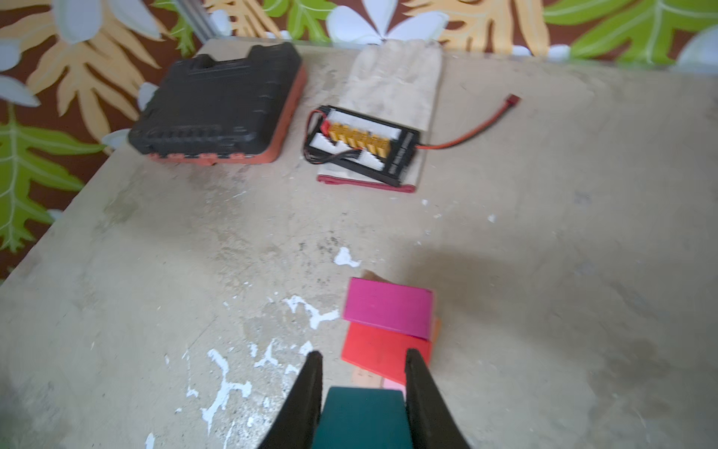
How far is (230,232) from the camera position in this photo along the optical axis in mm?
350

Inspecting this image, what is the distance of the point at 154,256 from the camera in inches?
14.57

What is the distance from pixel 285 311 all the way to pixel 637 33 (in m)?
0.511

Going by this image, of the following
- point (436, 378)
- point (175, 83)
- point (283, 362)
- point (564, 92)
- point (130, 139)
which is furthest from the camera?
point (175, 83)

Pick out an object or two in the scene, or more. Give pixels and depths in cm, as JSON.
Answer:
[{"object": "teal block", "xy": [363, 415], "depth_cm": 8.2}]

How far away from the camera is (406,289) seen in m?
0.173

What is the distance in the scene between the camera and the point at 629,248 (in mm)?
226

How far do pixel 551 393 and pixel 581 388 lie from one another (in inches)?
0.87

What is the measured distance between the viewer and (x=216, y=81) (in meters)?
0.404

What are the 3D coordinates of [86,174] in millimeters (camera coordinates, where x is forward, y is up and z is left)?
(527, 97, 570)

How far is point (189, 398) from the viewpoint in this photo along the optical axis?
27.4 centimetres

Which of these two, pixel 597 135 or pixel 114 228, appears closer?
pixel 597 135

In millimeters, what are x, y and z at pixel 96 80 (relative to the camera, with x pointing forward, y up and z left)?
(501, 266, 521)

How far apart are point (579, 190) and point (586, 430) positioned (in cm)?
19.7

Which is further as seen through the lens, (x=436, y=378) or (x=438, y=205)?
(x=438, y=205)

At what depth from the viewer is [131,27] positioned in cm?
52.3

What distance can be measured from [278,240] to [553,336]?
0.298 metres

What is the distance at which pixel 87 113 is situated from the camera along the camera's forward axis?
0.504 meters
